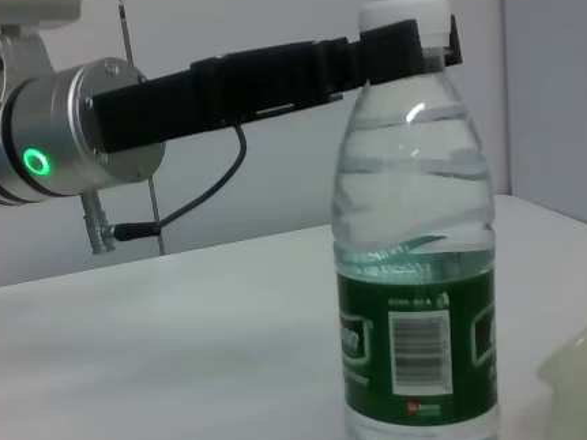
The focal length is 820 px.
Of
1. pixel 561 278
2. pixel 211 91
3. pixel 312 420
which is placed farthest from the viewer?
pixel 561 278

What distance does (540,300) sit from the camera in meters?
0.581

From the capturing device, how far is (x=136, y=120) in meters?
0.333

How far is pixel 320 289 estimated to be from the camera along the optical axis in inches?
25.26

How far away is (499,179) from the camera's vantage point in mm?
838

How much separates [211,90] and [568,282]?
38.7 cm

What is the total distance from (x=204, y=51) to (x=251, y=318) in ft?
0.912

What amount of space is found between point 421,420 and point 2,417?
28.2 centimetres

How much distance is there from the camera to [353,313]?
336 mm

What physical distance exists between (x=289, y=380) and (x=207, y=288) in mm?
185

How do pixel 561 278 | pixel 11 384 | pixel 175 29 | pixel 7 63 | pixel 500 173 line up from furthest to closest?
pixel 500 173
pixel 175 29
pixel 561 278
pixel 11 384
pixel 7 63

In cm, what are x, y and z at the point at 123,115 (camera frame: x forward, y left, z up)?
(33.5, 6.9, 4.3)

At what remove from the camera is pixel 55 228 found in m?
0.752

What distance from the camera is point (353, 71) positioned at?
31.3cm

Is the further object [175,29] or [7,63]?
[175,29]

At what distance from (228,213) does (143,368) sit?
0.284m

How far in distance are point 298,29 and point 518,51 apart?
0.205 m

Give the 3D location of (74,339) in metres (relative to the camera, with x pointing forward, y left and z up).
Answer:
(0.595, 0.159, -0.087)

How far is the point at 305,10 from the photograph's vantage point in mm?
763

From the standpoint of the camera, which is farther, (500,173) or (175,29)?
(500,173)

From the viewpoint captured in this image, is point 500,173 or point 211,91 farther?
point 500,173

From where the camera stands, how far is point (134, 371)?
1.757 ft

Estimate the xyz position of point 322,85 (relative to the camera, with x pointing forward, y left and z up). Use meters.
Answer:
(0.312, -0.011, 0.051)
